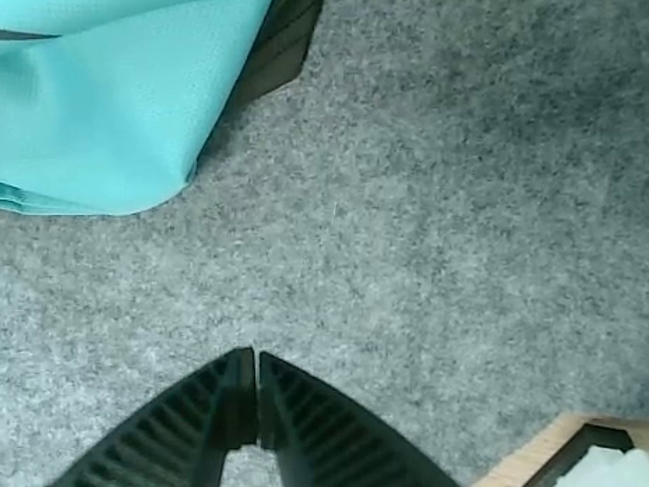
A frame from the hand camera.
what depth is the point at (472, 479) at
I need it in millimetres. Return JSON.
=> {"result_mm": 222}
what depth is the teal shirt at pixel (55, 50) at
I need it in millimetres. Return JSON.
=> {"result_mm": 173}
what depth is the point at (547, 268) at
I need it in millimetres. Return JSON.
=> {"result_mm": 206}
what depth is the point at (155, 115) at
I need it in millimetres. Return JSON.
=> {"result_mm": 181}
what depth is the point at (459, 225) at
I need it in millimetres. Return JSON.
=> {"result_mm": 208}
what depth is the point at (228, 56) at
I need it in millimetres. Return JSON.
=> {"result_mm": 171}
